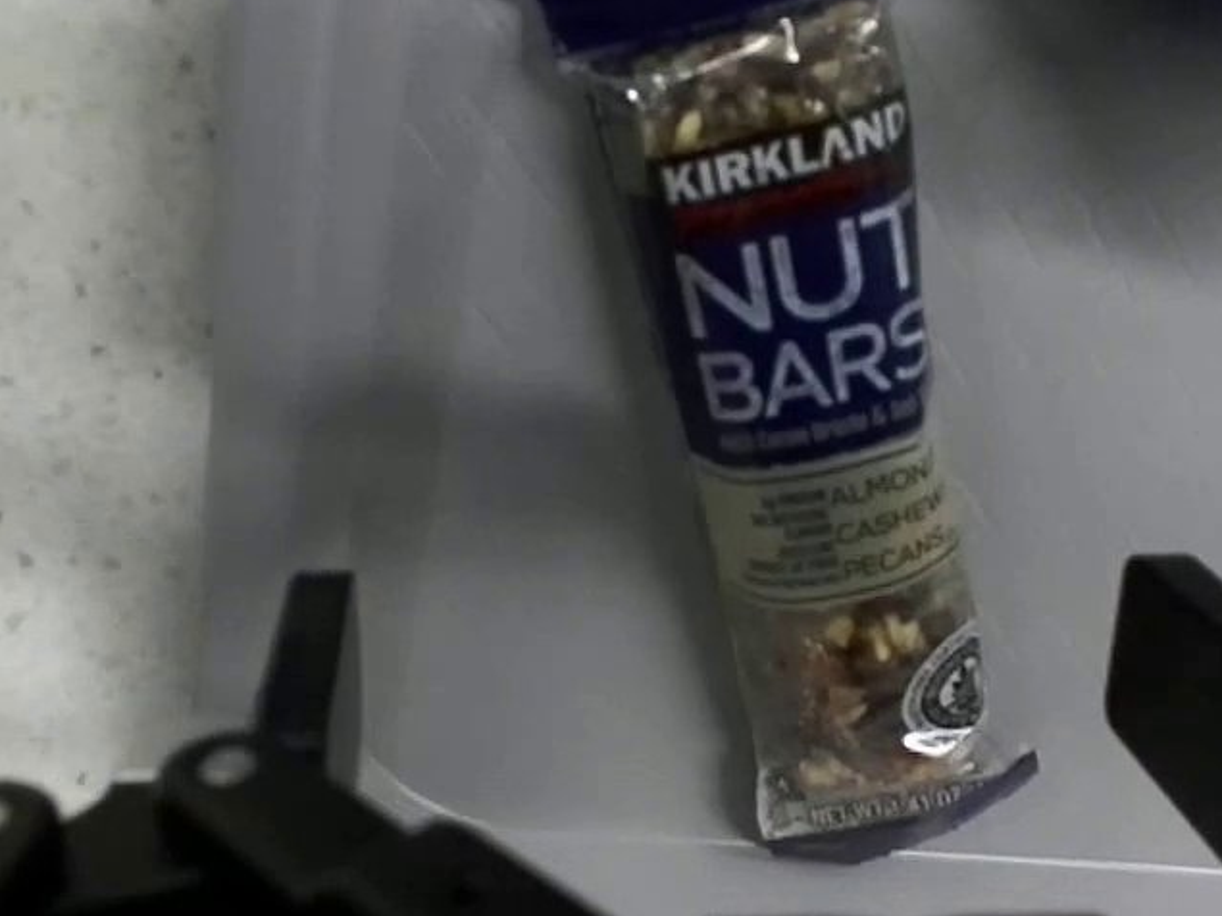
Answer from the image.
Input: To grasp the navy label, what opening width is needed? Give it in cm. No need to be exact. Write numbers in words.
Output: three centimetres
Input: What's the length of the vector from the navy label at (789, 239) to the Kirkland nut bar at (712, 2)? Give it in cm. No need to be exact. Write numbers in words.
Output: three centimetres
